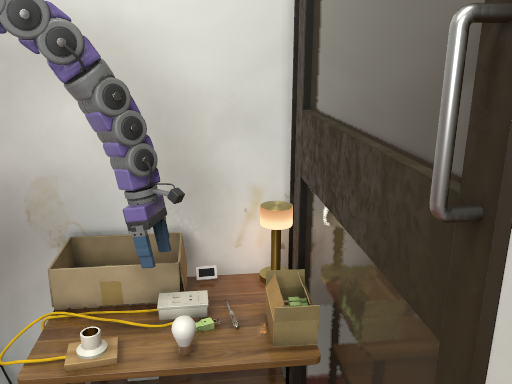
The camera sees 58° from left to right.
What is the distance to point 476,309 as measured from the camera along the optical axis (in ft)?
1.497

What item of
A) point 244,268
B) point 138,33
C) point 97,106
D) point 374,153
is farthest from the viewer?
point 244,268

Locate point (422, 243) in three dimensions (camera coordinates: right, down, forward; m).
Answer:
(0.202, 0.062, 0.565)

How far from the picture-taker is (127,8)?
1.160m

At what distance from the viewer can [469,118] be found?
460 millimetres

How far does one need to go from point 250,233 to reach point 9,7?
836mm

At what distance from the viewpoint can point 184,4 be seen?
3.848ft

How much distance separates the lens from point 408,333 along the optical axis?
65.8 centimetres

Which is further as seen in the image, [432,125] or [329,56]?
[329,56]

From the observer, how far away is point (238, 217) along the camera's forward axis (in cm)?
135.1

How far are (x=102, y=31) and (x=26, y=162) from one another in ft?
1.310

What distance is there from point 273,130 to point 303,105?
0.442ft

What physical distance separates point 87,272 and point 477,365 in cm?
90.5

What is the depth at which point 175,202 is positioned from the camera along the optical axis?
94.6 centimetres

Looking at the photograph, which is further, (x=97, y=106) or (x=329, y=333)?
(x=329, y=333)

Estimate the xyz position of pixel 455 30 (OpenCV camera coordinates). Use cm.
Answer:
(16.7, -13.5, 39.1)

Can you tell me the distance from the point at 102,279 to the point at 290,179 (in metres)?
0.569

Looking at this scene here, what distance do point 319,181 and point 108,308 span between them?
0.596m

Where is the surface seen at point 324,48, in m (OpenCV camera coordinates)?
(0.153, -0.321, 1.043)

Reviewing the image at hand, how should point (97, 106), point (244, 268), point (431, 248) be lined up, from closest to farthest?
1. point (431, 248)
2. point (97, 106)
3. point (244, 268)

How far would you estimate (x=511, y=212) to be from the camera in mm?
385

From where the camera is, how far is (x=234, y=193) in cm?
132.9

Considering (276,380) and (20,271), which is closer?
(276,380)
